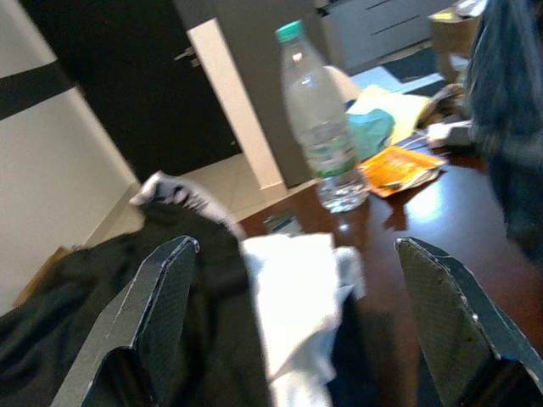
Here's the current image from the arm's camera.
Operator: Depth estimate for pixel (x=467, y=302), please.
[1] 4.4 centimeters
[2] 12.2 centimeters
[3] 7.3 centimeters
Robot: 3
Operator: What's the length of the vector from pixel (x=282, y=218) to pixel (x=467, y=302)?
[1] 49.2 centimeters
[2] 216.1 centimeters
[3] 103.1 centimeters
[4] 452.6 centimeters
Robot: 1
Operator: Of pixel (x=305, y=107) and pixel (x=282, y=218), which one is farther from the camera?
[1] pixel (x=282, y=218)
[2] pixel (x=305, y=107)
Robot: 1
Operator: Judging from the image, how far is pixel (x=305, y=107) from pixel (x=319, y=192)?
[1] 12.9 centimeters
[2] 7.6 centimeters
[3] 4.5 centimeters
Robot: 1
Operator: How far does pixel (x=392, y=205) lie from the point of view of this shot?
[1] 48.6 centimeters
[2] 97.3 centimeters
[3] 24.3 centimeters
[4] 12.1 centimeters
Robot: 1
